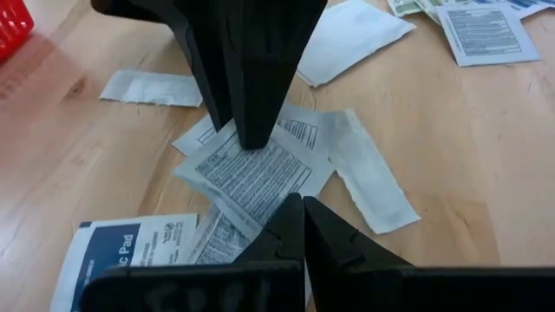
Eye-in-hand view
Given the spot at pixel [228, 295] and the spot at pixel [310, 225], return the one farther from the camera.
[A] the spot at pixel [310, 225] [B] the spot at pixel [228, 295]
A
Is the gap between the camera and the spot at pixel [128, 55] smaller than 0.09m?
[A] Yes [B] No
B
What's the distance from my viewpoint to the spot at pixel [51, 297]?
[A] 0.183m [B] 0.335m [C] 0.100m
C
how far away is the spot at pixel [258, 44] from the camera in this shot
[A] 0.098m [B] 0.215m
A
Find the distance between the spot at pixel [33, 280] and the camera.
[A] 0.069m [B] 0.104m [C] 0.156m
B
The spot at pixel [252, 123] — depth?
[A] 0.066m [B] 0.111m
B
